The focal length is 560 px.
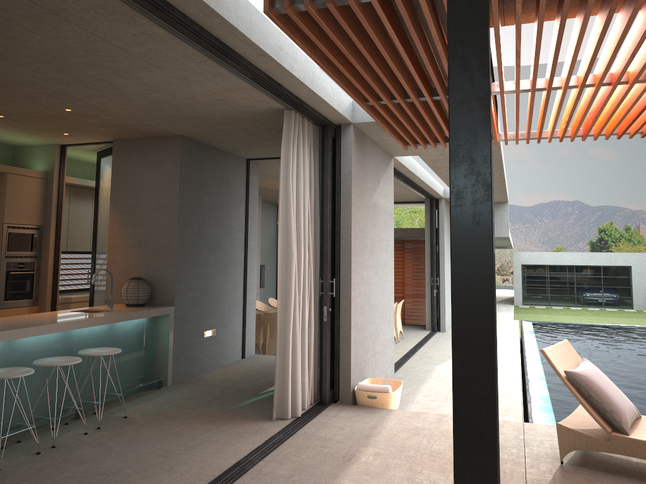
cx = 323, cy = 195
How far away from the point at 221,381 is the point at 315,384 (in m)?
1.44

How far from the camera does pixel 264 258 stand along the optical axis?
1517cm

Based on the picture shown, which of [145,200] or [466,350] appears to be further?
[145,200]

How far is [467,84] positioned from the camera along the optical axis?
1.70 metres

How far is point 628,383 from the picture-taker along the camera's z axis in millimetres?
8230

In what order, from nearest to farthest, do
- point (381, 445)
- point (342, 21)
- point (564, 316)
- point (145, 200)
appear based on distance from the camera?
1. point (342, 21)
2. point (381, 445)
3. point (145, 200)
4. point (564, 316)

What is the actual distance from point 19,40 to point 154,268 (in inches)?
138

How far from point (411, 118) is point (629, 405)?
9.43 ft

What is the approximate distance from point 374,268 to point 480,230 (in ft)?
17.3

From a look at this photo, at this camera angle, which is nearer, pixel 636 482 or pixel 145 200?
pixel 636 482

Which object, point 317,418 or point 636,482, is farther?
point 317,418

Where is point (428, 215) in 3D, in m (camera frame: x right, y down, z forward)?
(2.62, 0.50, 13.90)

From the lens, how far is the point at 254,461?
413 cm

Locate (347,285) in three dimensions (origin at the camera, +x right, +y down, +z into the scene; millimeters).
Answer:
(263, 958, 5890)

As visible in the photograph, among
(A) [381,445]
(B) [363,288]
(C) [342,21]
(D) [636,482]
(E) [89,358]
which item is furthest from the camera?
(B) [363,288]

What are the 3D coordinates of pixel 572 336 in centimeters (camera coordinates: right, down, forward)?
(582, 330, 1300)

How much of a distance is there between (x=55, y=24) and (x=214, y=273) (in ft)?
14.7

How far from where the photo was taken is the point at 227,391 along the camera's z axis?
6.20 metres

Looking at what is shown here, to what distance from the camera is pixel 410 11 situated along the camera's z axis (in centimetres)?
297

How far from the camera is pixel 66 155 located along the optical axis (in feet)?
24.8

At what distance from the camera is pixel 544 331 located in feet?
45.4

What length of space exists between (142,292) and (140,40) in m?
3.51

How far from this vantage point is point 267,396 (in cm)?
600
